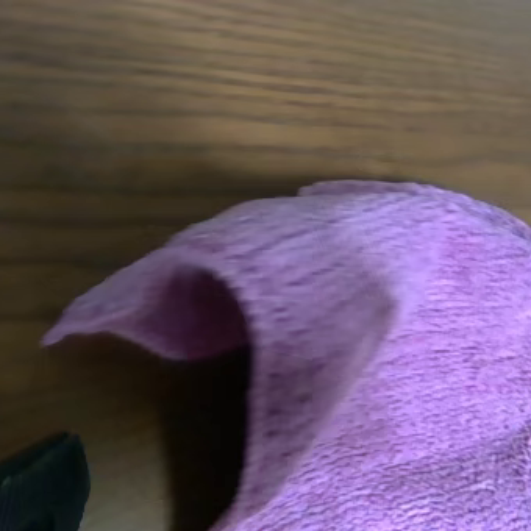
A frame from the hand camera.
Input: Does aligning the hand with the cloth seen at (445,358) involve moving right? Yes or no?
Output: Yes
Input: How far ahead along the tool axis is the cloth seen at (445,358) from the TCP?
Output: Roughly 0.075 meters ahead of the tips.
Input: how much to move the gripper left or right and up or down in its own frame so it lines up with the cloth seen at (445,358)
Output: Move 0.045 meters right and 0.028 meters down.
